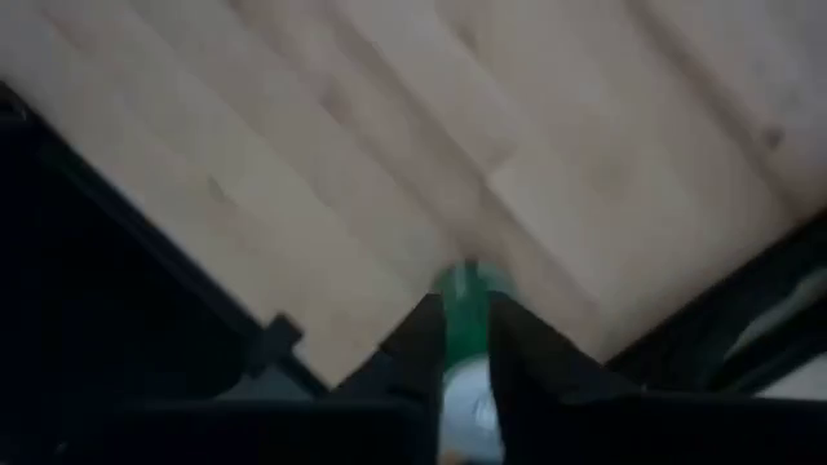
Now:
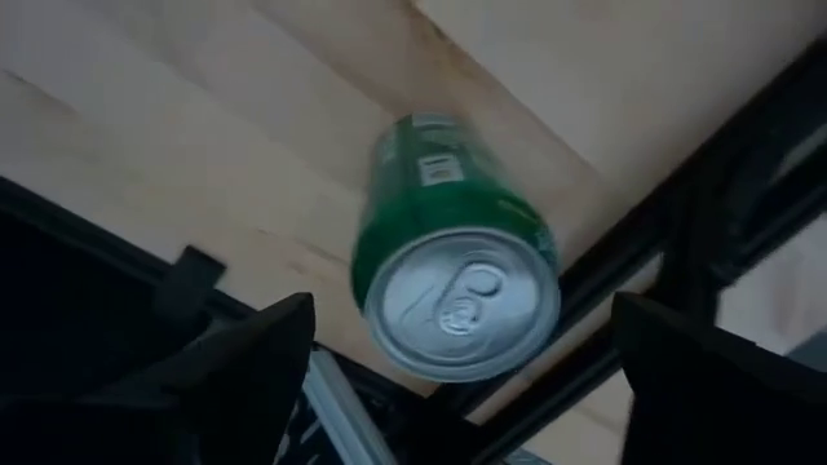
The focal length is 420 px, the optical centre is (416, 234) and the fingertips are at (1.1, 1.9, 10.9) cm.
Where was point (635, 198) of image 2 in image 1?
[630, 335]
